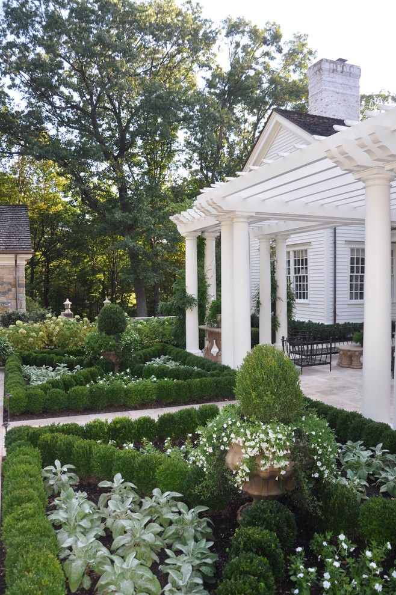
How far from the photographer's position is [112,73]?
19359 mm

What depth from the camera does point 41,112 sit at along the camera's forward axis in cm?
2002

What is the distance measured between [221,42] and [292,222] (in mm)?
16439

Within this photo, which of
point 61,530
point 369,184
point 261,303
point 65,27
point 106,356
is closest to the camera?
point 61,530

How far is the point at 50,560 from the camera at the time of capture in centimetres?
281

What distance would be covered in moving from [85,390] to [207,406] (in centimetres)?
218

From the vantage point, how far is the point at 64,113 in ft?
69.4

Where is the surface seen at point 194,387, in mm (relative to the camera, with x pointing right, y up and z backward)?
(-55, -1505, -7711)

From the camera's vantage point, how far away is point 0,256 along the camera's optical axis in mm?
16562

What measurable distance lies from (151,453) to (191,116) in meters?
19.8

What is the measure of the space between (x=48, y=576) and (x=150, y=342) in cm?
1057

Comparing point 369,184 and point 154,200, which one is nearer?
point 369,184

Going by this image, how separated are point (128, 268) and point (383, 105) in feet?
58.8

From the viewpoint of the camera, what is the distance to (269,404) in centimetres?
356

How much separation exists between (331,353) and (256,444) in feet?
23.7

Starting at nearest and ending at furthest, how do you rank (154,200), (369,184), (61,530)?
(61,530)
(369,184)
(154,200)

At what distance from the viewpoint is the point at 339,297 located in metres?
15.5

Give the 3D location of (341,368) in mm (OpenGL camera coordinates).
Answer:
(3345, -1648, -10742)

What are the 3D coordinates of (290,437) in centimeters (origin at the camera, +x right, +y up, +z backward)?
(71, -107, -353)

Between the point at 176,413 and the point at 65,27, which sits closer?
the point at 176,413

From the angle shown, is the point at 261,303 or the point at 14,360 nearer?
the point at 14,360

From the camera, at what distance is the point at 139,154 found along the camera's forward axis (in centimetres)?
2362

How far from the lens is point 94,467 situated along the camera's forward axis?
15.0 feet
